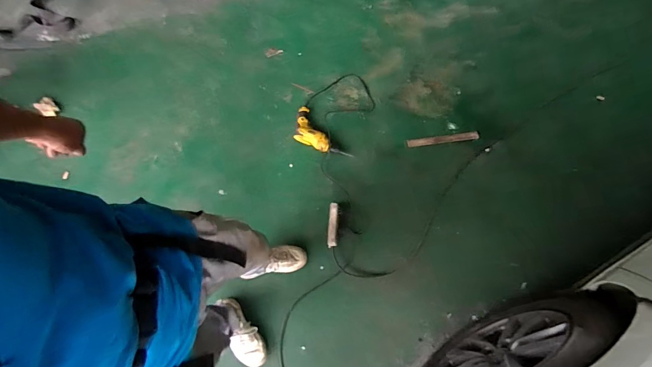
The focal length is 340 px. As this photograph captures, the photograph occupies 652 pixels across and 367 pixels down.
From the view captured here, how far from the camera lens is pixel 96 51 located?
1791mm

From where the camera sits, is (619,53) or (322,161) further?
(619,53)

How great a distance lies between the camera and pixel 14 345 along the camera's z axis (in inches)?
8.44

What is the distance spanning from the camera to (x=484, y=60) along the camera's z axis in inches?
68.65

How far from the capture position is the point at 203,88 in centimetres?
166.6

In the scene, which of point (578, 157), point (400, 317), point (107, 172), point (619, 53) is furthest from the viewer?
point (619, 53)

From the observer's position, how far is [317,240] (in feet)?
4.550

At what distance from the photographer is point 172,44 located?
177.5 cm

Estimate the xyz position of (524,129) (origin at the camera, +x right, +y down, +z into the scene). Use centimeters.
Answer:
(98.4, -26.7, 166.2)

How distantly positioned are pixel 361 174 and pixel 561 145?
101.2cm

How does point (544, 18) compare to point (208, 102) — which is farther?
point (544, 18)

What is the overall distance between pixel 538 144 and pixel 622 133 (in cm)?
49.6

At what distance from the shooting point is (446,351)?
3.912 feet

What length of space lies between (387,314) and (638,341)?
79.0 centimetres

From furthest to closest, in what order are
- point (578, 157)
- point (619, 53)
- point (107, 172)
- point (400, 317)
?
1. point (619, 53)
2. point (578, 157)
3. point (107, 172)
4. point (400, 317)

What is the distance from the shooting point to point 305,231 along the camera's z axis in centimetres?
140.6

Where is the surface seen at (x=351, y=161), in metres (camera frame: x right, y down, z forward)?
(0.113, -0.098, 1.499)

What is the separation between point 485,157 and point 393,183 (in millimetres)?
476

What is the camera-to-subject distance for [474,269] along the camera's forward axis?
1.378 meters

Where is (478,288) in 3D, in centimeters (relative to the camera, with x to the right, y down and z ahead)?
(61.6, 42.4, 135.5)

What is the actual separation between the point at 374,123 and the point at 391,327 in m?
0.894

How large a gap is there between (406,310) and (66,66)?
2.074 metres

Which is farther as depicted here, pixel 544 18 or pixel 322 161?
pixel 544 18
